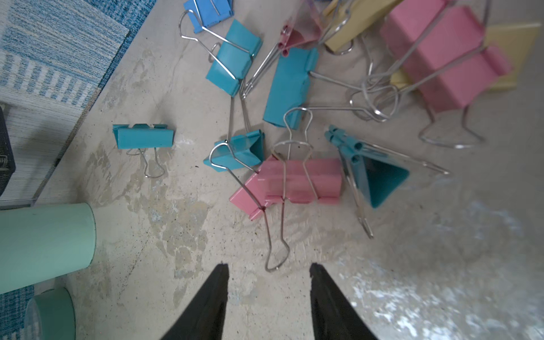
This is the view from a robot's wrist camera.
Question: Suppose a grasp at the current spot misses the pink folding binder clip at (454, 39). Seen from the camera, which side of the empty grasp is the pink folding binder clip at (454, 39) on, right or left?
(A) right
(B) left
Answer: A

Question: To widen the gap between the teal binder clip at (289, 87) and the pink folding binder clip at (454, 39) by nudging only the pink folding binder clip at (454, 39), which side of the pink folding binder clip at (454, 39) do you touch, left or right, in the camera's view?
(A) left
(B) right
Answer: A

